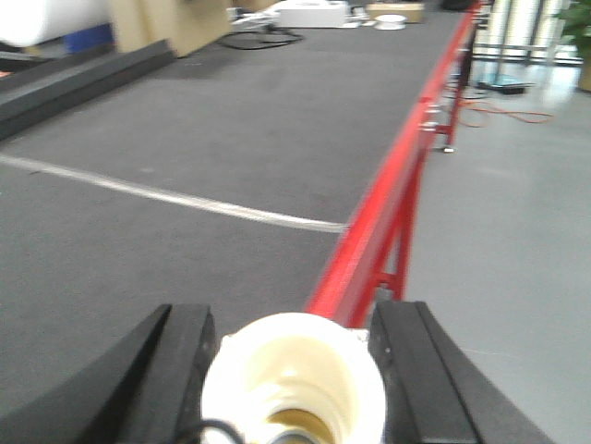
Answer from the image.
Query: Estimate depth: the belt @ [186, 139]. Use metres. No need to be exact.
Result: 1.06 metres
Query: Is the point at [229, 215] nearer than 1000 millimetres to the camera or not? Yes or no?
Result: Yes
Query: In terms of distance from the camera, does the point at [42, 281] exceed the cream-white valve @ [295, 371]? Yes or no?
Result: Yes
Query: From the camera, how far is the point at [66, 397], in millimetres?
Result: 79 millimetres
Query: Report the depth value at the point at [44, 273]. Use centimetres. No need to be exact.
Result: 67 centimetres
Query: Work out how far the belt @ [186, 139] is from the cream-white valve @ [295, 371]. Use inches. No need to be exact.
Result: 38 inches
